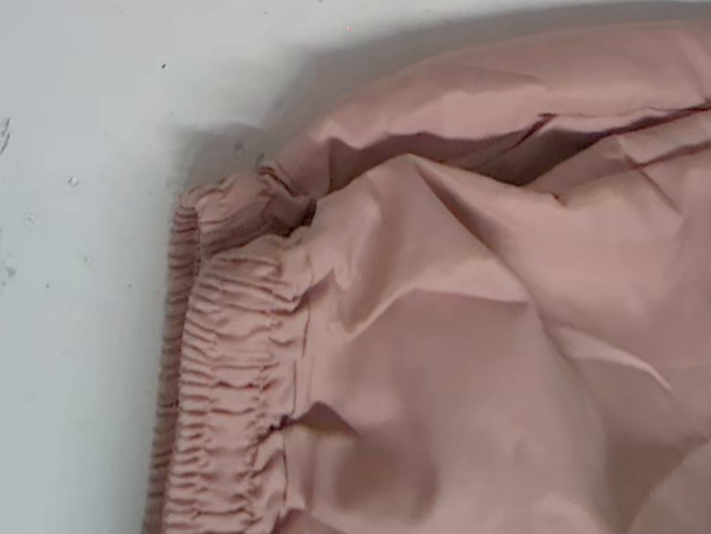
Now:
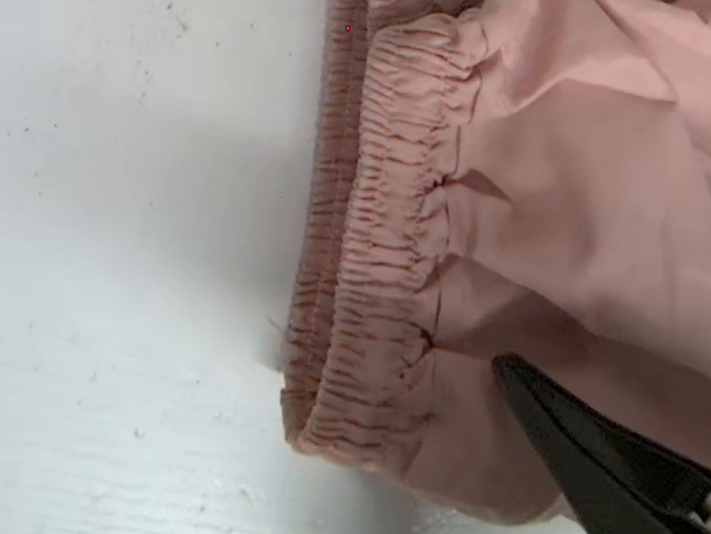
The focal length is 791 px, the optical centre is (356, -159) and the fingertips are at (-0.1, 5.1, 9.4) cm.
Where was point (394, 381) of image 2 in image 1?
out of view
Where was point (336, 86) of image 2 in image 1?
[173, 318]
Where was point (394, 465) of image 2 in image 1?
out of view
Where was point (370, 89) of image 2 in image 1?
[190, 334]
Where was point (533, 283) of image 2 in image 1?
out of view
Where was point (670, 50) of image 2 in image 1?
[532, 236]
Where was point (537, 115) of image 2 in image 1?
[380, 335]
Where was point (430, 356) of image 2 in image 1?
out of view
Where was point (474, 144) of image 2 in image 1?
[316, 374]
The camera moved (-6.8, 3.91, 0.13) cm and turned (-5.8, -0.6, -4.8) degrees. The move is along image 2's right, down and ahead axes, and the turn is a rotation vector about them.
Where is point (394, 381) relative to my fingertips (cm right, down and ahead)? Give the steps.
In image 1: out of view, so can't triangulate
Estimated depth ≈ 25.9 cm
Right of the camera ≈ 1.3 cm
Down from the camera ≈ 16.5 cm
Offset = (right, down, depth) - fingertips = (1.3, 16.5, 25.9) - (-0.1, 5.1, 9.4) = (1.4, 11.4, 16.5) cm
Between the fingers? no
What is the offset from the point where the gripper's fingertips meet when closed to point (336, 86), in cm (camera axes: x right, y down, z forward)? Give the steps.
In image 1: (173, 318)
Lens distortion: small
Without the rotation = (173, 318) rotated by (5.8, 0.6, 4.8) degrees = (157, 198)
Shift in x = 157 - 336 = -179 px
Pixels from centre = 157 - 356 = -199 px
Depth = (focal length × move right - pixels from centre × move ahead) / shift = (791 × (-6.8) - (-199) × 0.13) / (-179) = (-5378.8 - (-25.87)) / (-179) = -5352.93 / (-179) = 29.9 cm
Right of the camera ≈ -0.8 cm
Down from the camera ≈ 8.6 cm
Offset = (right, down, depth) - fingertips = (-0.8, 8.6, 29.9) - (-0.1, 5.1, 9.4) = (-0.7, 3.5, 20.5) cm
Between the fingers? no
